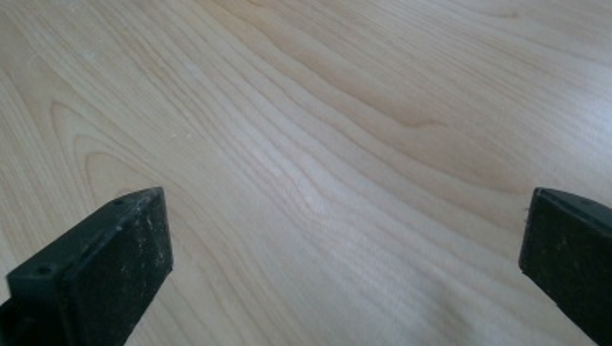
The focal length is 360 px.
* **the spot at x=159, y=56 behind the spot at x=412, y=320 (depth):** 0.086 m.
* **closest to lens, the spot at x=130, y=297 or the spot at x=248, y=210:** The spot at x=130, y=297.
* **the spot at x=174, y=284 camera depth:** 0.136 m.
